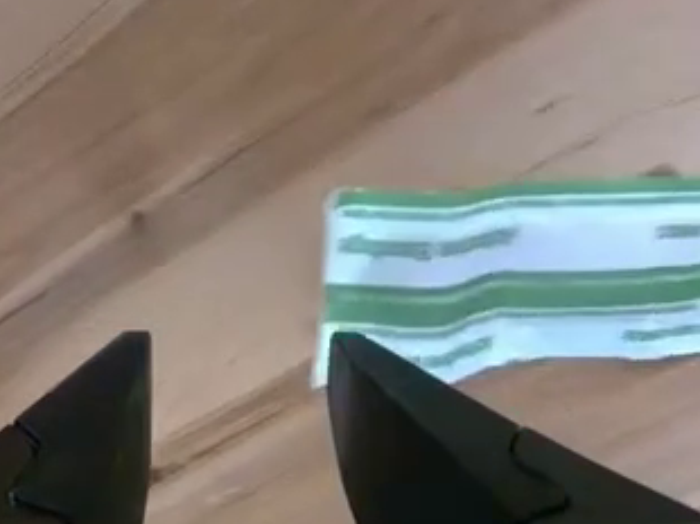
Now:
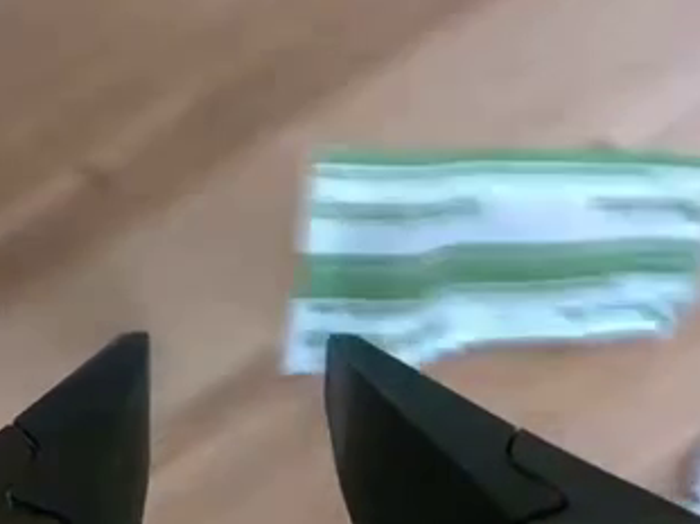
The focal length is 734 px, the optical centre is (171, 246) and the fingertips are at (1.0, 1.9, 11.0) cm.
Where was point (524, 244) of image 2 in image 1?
[580, 272]
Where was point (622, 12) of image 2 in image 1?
[673, 43]
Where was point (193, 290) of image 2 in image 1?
[230, 315]
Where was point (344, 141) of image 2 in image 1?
[365, 184]
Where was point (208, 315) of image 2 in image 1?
[245, 337]
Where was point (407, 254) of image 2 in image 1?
[442, 284]
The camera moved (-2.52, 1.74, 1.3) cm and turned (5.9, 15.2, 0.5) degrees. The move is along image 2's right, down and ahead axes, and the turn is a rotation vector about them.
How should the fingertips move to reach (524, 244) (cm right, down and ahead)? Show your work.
Same point in image 1: (580, 272)
Lens distortion: small
Without the rotation = (580, 272) rotated by (-5.9, -15.2, -0.5) degrees = (356, 340)
Parallax in x = 356 - 524 = -168 px
Pixels from centre = 356 - 171 = 185 px
Depth = (focal length · move right - pixels from centre · move ahead) / parallax = (734 · (-2.52) - 185 · 1.3) / (-168) = (-1849.68 - 240.5) / (-168) = -2090.18 / (-168) = 12.4 cm
Right of the camera = (x - centre x) · depth / focal length = (524 - 171) · 12.4 / 734 = 6.0 cm
Down from the camera = (y - centre y) · depth / focal length = (244 - 246) · 12.4 / 734 = 0.0 cm
Offset = (right, down, depth) - fingertips = (6.0, 0.0, 12.4) - (1.0, 1.9, 11.0) = (5.0, -1.9, 1.4) cm
Between the fingers? no
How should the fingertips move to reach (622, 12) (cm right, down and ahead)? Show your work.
Same point in image 1: (673, 43)
Lens distortion: small
Without the rotation = (673, 43) rotated by (-5.9, -15.2, -0.5) degrees = (418, 140)
Parallax in x = 418 - 622 = -204 px
Pixels from centre = 418 - 171 = 247 px
Depth = (focal length · move right - pixels from centre · move ahead) / parallax = (734 · (-2.52) - 247 · 1.3) / (-204) = (-1849.68 - 321.1) / (-204) = -2170.78 / (-204) = 10.6 cm
Right of the camera = (x - centre x) · depth / focal length = (622 - 171) · 10.6 / 734 = 6.5 cm
Down from the camera = (y - centre y) · depth / focal length = (12 - 246) · 10.6 / 734 = -3.4 cm
Offset = (right, down, depth) - fingertips = (6.5, -3.4, 10.6) - (1.0, 1.9, 11.0) = (5.5, -5.3, -0.4) cm
Between the fingers? no
